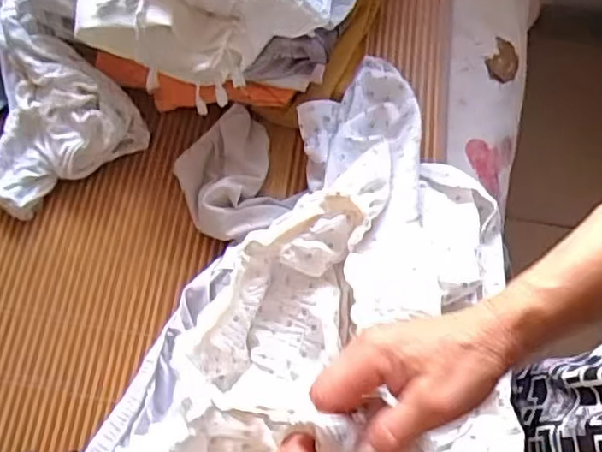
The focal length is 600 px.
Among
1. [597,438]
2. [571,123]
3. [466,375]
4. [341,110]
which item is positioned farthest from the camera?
[571,123]

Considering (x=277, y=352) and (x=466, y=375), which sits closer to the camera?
(x=466, y=375)

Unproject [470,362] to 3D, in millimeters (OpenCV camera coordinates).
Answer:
(86, 69, 310)

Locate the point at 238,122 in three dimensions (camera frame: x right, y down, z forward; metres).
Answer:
(-0.067, -0.110, 0.643)

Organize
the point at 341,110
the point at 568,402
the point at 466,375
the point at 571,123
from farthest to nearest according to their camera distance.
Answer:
the point at 571,123
the point at 341,110
the point at 568,402
the point at 466,375

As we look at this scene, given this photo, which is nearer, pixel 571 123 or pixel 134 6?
pixel 134 6

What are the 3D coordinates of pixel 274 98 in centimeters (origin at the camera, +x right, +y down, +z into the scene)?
(-2.8, -13.4, 63.4)

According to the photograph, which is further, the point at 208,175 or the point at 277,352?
the point at 208,175

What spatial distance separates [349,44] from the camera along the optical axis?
0.712 metres

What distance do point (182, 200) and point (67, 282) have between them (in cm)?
13.9

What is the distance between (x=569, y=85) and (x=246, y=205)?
2.901 feet

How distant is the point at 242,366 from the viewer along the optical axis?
1.774ft

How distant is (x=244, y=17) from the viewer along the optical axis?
1.785 ft

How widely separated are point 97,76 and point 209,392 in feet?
1.272

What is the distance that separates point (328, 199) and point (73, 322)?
10.71 inches

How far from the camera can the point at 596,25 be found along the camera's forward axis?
1.225 m

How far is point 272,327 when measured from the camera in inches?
21.52

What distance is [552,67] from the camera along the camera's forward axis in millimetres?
1215

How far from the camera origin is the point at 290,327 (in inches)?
21.46

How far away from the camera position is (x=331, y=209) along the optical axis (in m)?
0.533

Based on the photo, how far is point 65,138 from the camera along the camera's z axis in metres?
0.605

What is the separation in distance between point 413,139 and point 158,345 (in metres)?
0.316

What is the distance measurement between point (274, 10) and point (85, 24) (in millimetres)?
177
